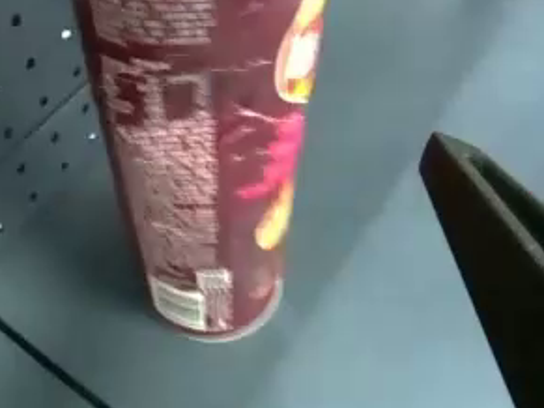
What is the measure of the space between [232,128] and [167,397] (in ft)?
0.494

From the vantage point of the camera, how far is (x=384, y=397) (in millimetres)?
278

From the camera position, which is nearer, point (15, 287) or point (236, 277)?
point (236, 277)

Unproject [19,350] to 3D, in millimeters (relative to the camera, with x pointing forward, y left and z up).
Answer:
(279, 120, -71)

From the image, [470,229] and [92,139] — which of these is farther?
[92,139]

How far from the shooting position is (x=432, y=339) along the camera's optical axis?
295 millimetres

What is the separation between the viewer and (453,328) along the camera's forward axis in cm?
29.8

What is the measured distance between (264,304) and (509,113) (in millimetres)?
195

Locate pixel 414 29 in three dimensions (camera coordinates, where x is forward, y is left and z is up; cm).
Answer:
(42.8, -9.0, 11.5)

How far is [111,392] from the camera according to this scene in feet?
0.889

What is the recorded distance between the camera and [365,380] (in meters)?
0.282

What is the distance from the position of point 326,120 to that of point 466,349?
0.482 ft

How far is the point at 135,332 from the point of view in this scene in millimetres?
288

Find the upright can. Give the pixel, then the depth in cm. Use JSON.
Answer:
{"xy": [199, 152], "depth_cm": 17.7}

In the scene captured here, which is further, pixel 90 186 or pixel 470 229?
pixel 90 186

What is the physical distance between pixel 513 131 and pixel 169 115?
261 millimetres

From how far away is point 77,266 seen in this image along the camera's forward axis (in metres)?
0.306

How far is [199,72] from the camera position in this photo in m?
0.151
